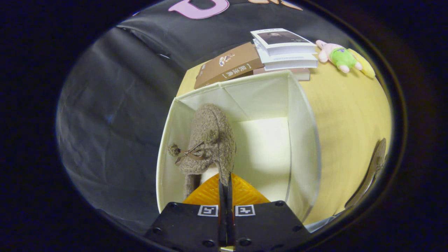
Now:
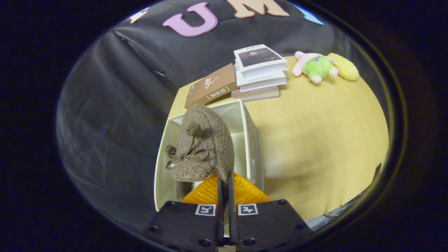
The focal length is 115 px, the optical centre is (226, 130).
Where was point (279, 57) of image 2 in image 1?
[306, 40]
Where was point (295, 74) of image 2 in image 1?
[321, 60]
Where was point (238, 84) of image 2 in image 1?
[262, 61]
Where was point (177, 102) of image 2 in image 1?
[186, 83]
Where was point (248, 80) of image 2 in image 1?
[274, 58]
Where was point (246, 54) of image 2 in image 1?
[267, 34]
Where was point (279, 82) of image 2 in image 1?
[309, 65]
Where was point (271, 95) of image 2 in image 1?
[300, 77]
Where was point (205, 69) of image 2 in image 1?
[217, 49]
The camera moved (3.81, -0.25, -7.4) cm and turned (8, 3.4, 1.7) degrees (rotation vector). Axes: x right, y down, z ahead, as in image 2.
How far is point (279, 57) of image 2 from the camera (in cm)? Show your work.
Same point in image 1: (306, 40)
Lens distortion: too large to triangulate
Depth: about 29.4 cm
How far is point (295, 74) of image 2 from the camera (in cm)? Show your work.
Same point in image 1: (321, 60)
Lens distortion: too large to triangulate
Depth: about 34.3 cm
